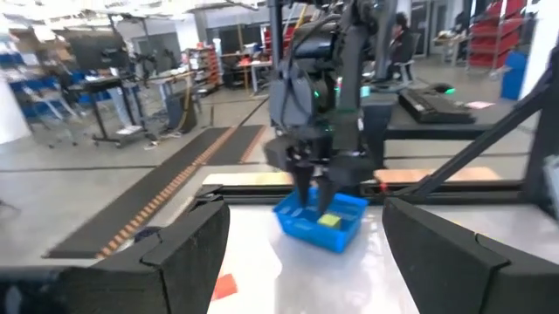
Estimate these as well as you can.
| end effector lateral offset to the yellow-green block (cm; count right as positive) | +8.4 |
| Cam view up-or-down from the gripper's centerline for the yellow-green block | down |
